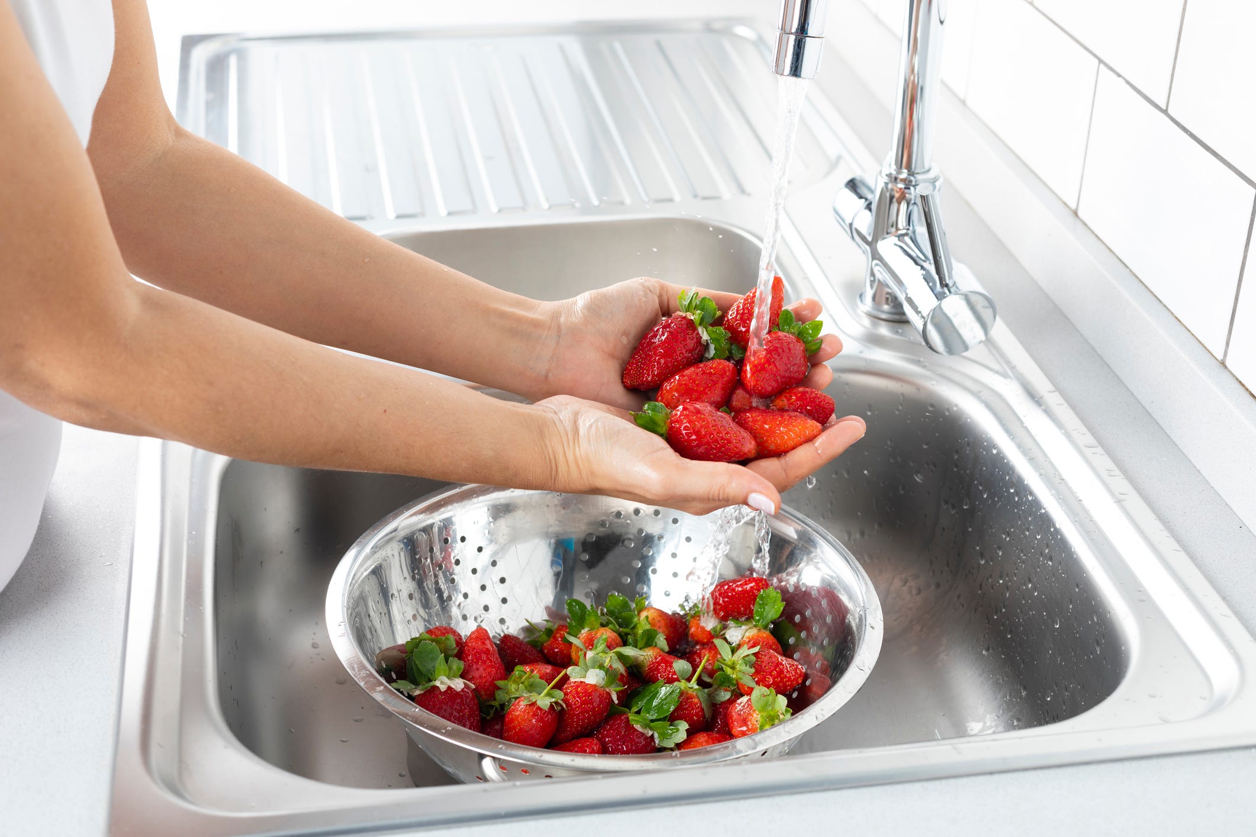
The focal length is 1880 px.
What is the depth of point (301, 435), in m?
0.753
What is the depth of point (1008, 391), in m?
0.950
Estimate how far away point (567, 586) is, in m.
0.962
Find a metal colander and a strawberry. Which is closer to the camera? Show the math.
Metal colander: pixel (561, 565), depth ≈ 95.9 cm
Strawberry: pixel (699, 432), depth ≈ 87.0 cm
Compare the depths: 87.0 < 95.9
Closer to the camera: strawberry
